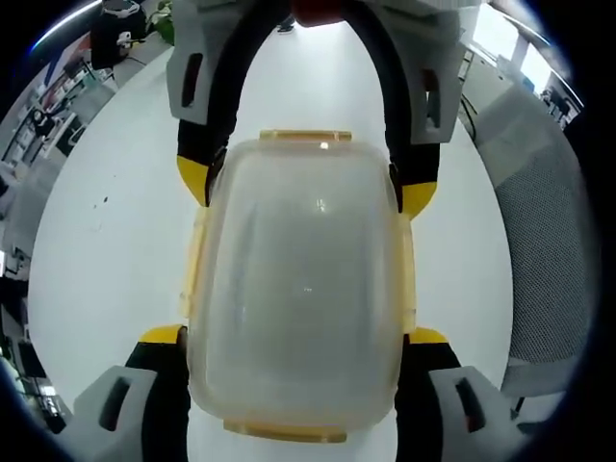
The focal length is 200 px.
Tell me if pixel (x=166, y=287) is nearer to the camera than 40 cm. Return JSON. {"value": true}
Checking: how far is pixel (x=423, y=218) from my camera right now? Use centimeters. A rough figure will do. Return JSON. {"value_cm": 17}
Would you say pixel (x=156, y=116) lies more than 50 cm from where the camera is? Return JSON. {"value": false}
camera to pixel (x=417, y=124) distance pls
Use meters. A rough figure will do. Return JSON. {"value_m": 0.07}
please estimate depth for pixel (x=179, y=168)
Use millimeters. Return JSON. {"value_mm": 101}
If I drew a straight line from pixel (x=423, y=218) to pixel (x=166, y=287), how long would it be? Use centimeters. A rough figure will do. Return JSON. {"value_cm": 26}
